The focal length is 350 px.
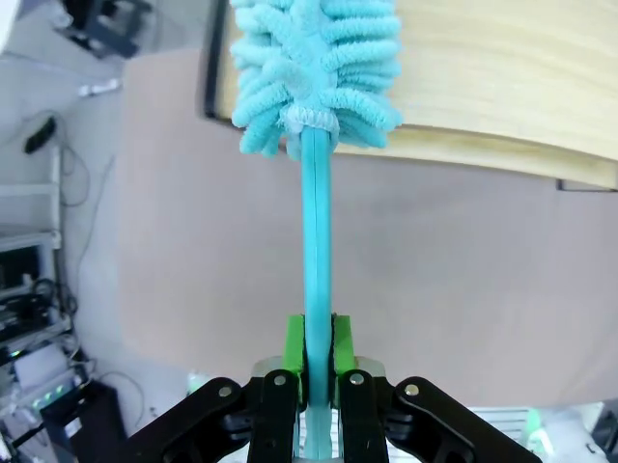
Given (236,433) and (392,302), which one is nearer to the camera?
(236,433)

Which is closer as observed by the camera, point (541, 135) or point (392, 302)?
point (541, 135)

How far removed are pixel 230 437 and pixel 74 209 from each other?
203.3cm

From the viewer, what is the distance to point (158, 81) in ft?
1.83

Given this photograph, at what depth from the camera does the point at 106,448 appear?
1.60m

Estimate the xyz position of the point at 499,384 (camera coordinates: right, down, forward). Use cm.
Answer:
(32.9, 25.9, 52.0)

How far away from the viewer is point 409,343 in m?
0.54

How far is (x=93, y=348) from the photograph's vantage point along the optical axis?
171.9 centimetres

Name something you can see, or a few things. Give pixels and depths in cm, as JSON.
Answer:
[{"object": "fluffy teal duster", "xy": [314, 68], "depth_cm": 12.3}]

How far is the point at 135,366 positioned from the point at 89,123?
1.35 m

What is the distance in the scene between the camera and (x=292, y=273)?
1.834ft

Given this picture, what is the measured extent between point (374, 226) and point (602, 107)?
0.39 m

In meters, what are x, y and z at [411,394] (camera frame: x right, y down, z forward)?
(0.031, 0.049, 0.099)

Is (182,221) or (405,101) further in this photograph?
(182,221)

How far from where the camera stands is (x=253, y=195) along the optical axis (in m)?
0.55

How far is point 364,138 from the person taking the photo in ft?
0.45

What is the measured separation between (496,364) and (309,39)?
58.6cm

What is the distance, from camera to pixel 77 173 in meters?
1.62
